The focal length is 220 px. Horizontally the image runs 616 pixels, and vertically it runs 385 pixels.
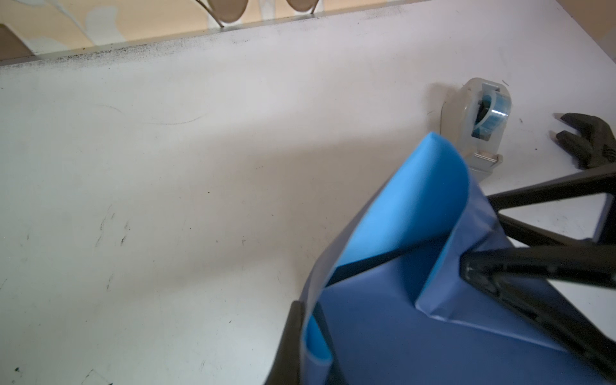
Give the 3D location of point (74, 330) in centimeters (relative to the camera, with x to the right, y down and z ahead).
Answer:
(-22.1, 12.2, 20.3)

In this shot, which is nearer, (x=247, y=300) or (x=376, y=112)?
(x=247, y=300)

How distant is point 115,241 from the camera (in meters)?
0.230

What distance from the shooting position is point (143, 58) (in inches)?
12.38

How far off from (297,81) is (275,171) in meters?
0.140

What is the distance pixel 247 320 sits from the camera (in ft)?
0.701

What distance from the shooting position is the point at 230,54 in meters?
0.326

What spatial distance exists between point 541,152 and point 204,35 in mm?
523

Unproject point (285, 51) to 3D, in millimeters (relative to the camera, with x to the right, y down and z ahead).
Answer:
(-34, -206, 335)

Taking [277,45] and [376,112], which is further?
[277,45]

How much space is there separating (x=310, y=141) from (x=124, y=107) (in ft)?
0.828

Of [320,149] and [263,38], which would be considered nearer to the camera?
[320,149]

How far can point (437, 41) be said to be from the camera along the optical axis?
0.362 metres

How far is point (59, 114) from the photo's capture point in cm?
27.7

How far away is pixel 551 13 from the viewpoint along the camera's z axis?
407 millimetres

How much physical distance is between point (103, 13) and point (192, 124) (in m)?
0.214

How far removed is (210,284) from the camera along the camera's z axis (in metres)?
0.222
